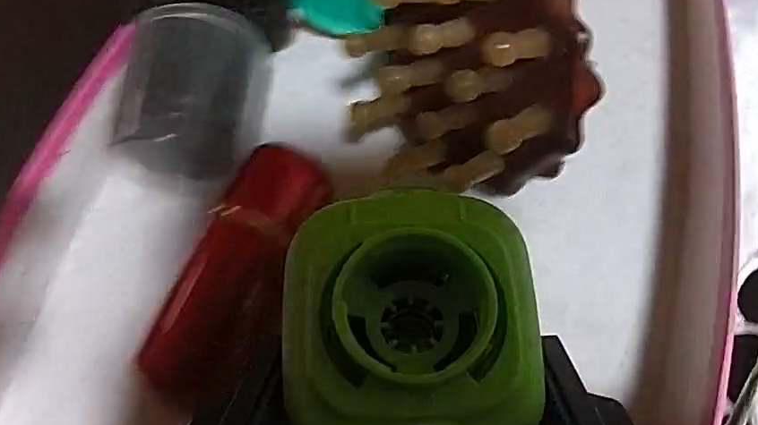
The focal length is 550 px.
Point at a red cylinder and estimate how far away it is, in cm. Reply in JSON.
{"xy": [225, 301], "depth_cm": 12.8}
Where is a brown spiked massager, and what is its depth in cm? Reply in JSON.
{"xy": [489, 82], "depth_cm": 11.8}
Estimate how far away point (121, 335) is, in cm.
14.5
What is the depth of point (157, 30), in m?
0.143
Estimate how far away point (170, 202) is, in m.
0.165
